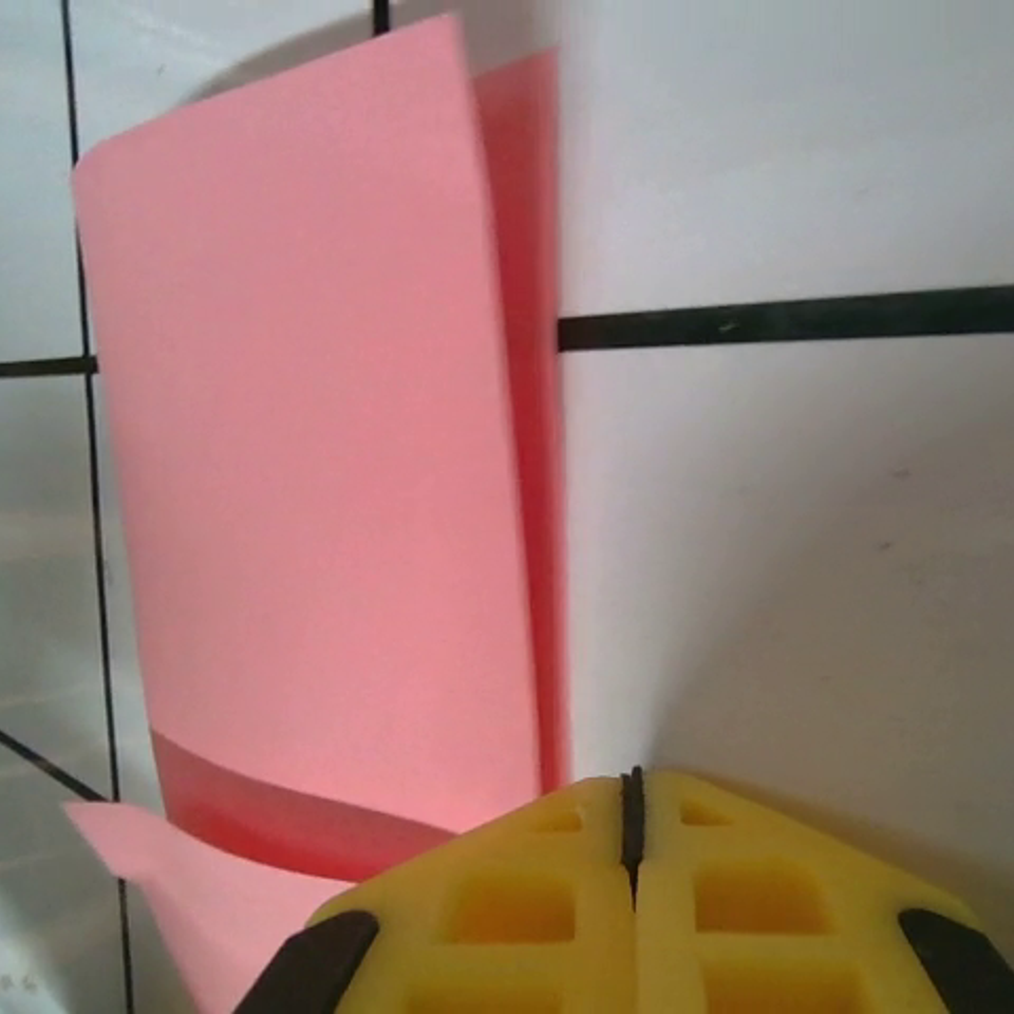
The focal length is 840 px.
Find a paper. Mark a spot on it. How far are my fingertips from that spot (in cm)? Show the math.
Where the fingertips would meet: at (634, 823), depth ~ 9.3 cm
Paper: at (290, 243), depth ~ 11.7 cm
Forward = object depth - fingertip depth = 11.7 - 9.3 = 2.4 cm
Right of the fingertips ~ -4.8 cm
Down from the fingertips ~ -7.3 cm
Straight-line distance = sqrt(forward**2 + right**2 + down**2) = sqrt(2.4**2 + (-4.8)**2 + (-7.3)**2) = 9.1 cm
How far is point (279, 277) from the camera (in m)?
0.119
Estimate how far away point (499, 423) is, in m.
0.102
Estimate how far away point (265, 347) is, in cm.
12.3
